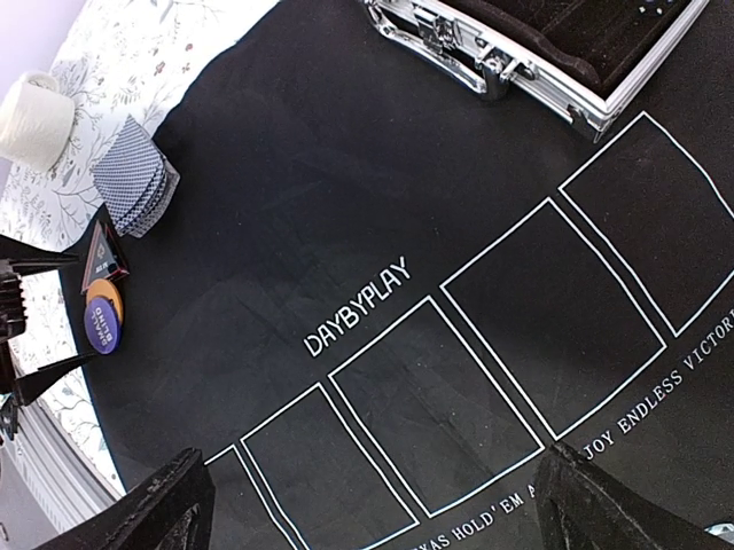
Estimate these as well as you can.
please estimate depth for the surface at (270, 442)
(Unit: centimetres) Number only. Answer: 20.9
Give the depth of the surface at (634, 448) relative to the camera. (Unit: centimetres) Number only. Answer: 14.4
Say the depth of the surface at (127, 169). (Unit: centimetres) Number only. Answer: 25.3
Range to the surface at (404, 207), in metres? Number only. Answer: 0.199
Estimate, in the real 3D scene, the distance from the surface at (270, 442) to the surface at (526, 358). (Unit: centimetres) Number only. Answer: 14.9
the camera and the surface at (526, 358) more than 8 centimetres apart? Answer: yes
